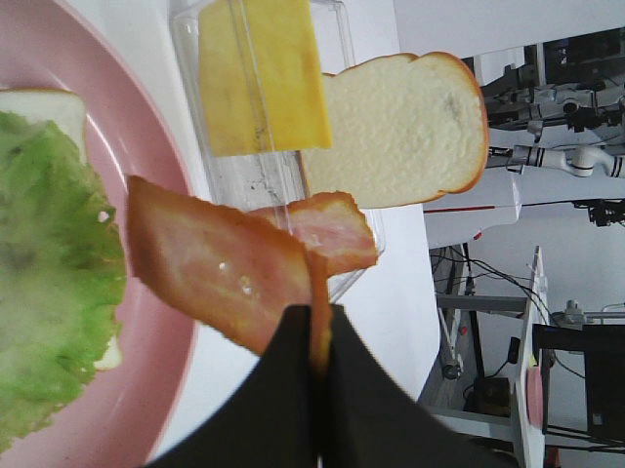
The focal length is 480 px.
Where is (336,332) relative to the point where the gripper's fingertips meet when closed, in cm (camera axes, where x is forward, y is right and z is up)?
(-2.1, 0.5, 0.7)

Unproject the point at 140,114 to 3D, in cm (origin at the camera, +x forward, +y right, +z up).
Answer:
(20.2, -7.1, 4.1)

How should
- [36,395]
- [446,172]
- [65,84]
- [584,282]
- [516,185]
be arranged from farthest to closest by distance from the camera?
[584,282]
[516,185]
[446,172]
[65,84]
[36,395]

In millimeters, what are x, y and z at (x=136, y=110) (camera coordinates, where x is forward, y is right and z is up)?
(201, -72, 42)

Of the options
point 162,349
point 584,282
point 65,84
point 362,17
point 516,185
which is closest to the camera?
point 65,84

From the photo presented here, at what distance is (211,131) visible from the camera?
0.890 feet

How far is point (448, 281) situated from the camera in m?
3.078

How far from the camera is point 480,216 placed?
5.691 feet

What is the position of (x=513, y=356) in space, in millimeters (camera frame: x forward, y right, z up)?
(1664, 693, -493)

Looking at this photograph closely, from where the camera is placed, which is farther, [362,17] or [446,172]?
[362,17]

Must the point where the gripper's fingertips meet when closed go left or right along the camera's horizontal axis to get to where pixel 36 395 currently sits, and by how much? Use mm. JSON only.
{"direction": "left", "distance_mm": 90}

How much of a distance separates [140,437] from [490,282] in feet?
10.144

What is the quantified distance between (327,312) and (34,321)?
109 millimetres

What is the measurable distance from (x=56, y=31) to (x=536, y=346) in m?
2.014

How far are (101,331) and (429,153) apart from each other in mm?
227

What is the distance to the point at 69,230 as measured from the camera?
0.559 ft

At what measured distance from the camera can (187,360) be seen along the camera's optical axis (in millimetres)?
211

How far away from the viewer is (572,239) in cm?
280.6

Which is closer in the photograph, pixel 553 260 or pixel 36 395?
pixel 36 395

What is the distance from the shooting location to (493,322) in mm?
3529

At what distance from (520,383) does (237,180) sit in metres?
1.533

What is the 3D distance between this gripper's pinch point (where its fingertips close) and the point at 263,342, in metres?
0.022

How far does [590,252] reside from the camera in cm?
279.1

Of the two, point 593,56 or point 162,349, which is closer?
point 162,349

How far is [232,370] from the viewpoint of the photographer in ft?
0.952

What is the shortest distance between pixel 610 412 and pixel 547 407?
1.120 ft

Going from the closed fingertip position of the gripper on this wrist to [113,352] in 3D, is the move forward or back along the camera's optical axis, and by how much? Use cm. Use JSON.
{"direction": "forward", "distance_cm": 7.0}
